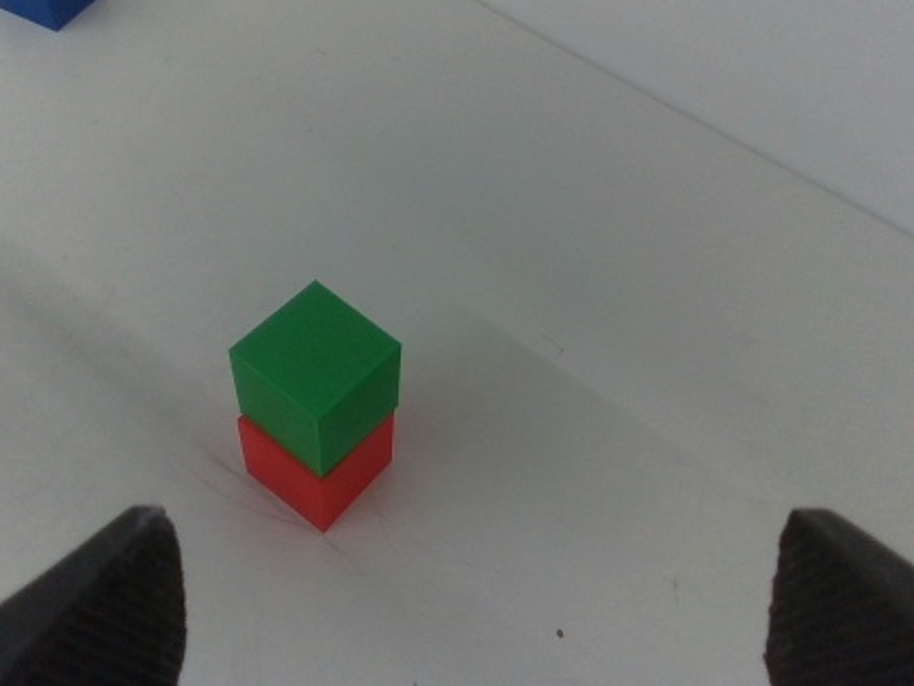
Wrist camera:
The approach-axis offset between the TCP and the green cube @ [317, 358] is 10.1 in.
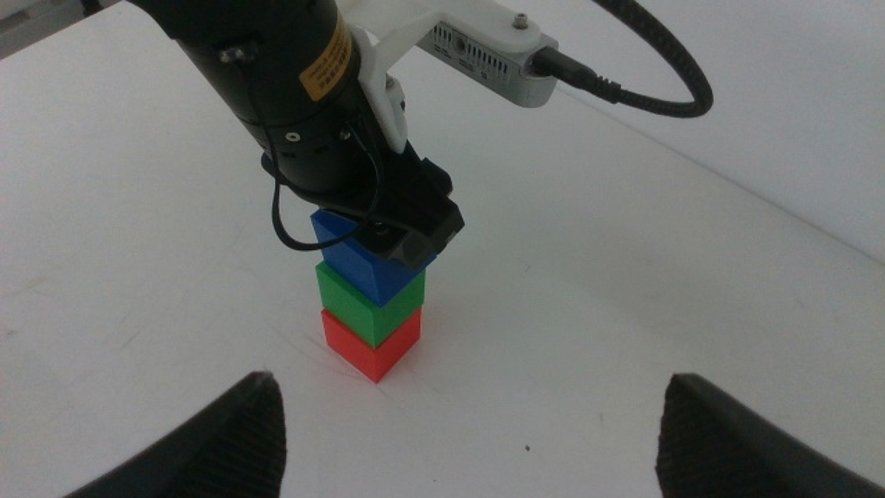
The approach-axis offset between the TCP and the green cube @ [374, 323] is 9.7 in.
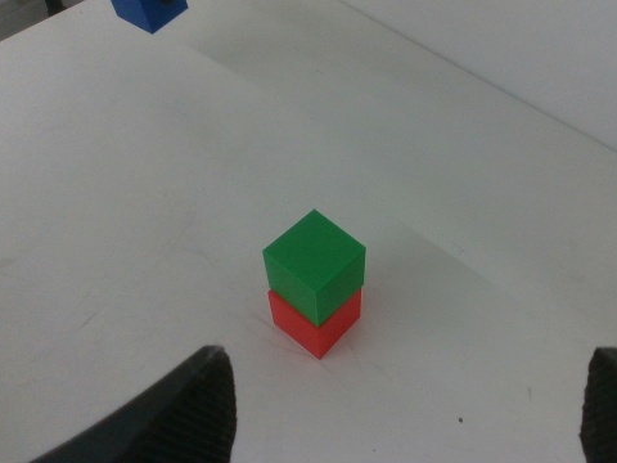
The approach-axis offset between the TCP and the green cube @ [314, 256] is 10.0 in.
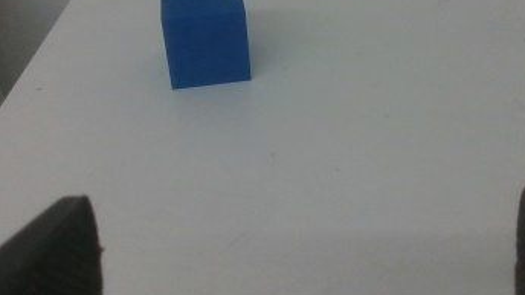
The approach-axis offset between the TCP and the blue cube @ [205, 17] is 11.9 in.
